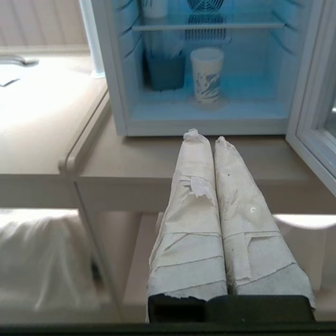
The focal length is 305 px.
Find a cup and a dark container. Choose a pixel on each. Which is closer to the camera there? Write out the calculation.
Cup: at (206, 74), depth ~ 60.5 cm
Dark container: at (165, 72), depth ~ 67.4 cm
Compare the depths: 60.5 < 67.4
Closer: cup
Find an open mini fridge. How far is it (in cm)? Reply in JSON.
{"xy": [114, 93], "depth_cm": 57.2}
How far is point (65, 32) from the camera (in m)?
1.052
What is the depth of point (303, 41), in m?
0.499
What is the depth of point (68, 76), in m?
0.942
